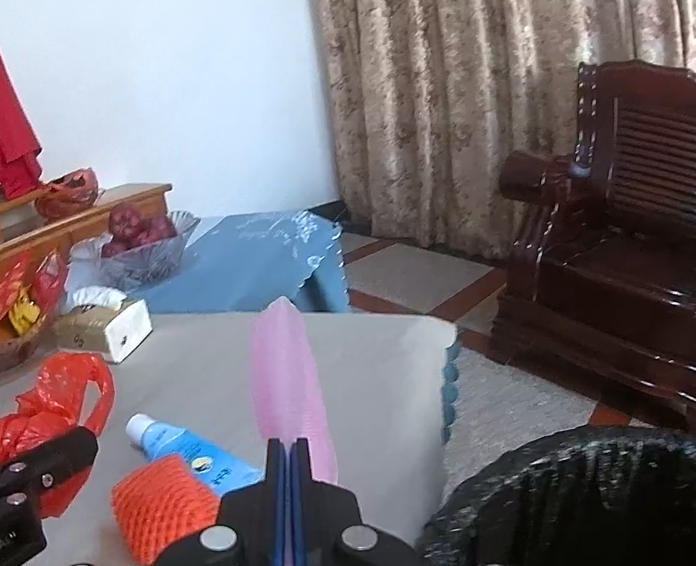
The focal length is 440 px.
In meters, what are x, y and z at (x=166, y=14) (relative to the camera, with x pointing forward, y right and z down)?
(1.709, -0.804, -1.345)

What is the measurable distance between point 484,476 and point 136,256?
2.117 ft

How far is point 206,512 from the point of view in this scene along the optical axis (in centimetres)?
24.2

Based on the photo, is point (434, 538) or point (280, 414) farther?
point (434, 538)

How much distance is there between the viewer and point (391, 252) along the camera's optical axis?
2.27 meters

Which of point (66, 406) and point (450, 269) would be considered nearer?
point (66, 406)

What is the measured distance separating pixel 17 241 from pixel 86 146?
2.133ft

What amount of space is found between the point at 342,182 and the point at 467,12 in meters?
1.32

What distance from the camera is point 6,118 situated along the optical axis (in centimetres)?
105.7

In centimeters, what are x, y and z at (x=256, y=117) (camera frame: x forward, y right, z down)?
(224.8, -46.9, -91.7)

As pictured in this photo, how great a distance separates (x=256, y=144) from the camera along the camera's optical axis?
2286 millimetres

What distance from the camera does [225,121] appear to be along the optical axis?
211.4 cm

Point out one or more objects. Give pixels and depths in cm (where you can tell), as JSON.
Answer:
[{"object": "black-lined waste bin", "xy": [634, 564]}, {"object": "red bag", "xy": [34, 429], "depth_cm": 14.3}, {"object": "tissue box", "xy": [106, 329], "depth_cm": 48.2}, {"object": "glass fruit bowl", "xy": [148, 253]}, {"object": "orange foam net sleeve", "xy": [159, 511]}, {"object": "white cap", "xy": [138, 427], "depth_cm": 34.7}]

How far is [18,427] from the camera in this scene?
0.14 meters

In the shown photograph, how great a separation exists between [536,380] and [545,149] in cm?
107.7

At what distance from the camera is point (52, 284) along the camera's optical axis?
1.813 ft

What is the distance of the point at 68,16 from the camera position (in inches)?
53.63

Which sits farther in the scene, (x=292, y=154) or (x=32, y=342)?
(x=292, y=154)
